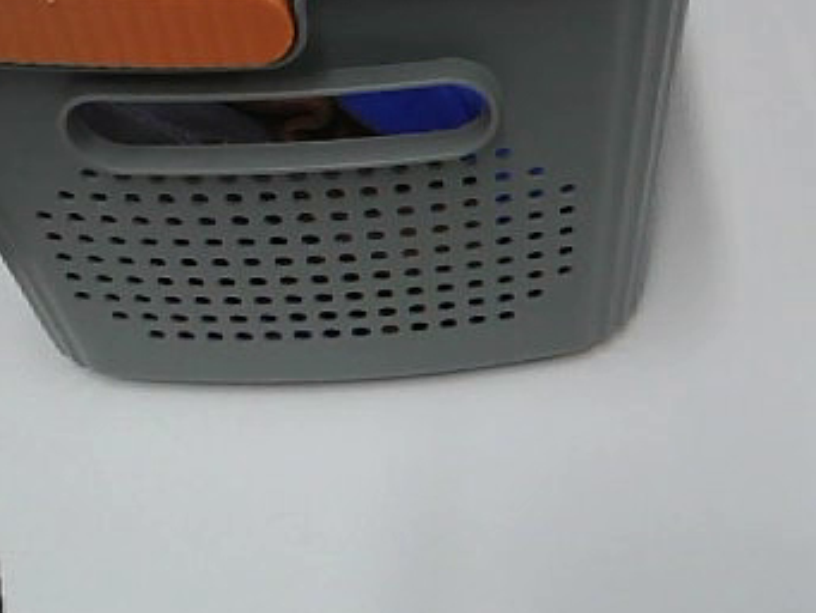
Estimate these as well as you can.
**Question:** How far from the tips of my gripper is the grey perforated basket at 360,226?
**Answer:** 25.7 cm

